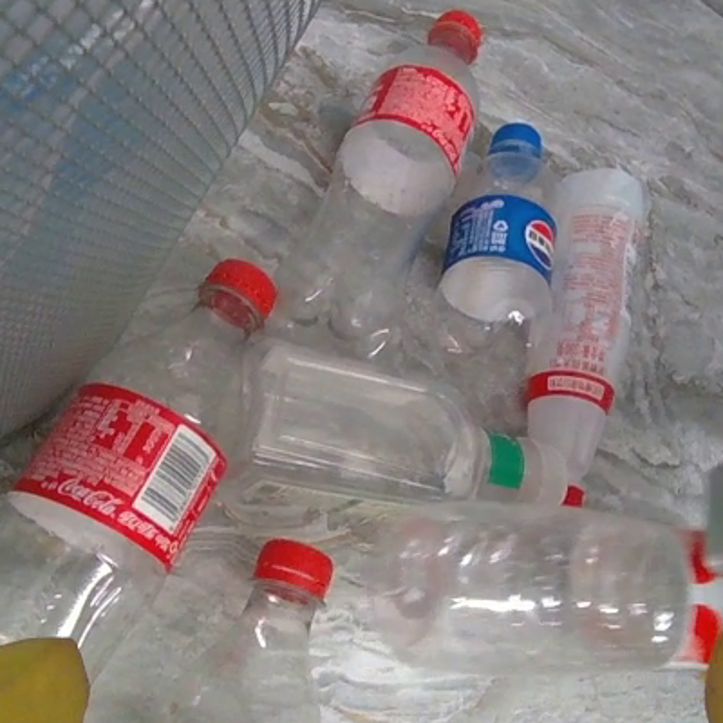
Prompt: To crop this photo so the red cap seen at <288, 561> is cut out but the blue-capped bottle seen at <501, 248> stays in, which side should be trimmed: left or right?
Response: left

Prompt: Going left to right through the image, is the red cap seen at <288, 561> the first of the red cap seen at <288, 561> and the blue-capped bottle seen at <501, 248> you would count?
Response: yes

